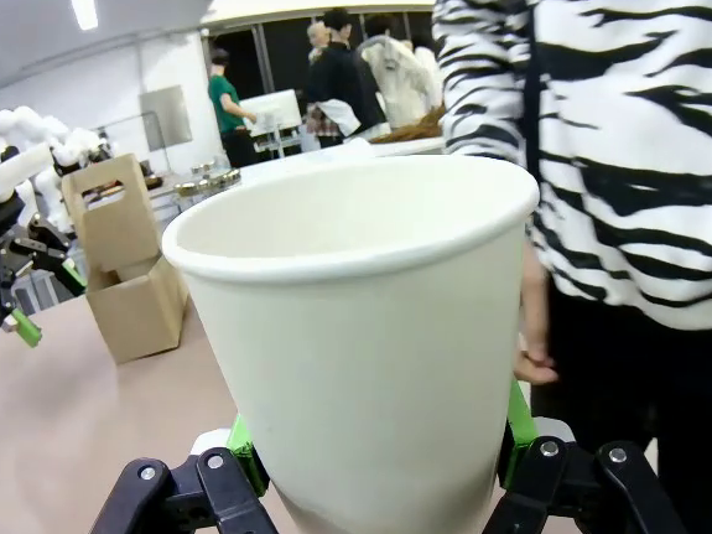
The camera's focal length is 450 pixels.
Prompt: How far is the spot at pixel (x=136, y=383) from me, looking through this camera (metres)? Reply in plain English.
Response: Depth: 0.43 m.

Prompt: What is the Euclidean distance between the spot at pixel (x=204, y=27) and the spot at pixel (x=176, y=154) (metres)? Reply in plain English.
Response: About 1.93 m.

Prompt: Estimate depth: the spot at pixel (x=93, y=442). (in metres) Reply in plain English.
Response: Approximately 0.34 m.

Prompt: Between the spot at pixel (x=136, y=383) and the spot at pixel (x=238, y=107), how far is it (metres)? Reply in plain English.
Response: The distance is about 4.04 m.

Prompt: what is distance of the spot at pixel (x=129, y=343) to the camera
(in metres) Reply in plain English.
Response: It's about 0.47 m away.

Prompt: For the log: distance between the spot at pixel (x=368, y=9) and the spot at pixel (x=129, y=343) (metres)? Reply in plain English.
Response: 7.15 m

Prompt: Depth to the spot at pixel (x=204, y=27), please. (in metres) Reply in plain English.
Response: Close to 5.70 m.

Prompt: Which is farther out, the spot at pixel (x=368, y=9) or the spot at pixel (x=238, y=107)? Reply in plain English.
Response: That's the spot at pixel (x=368, y=9).

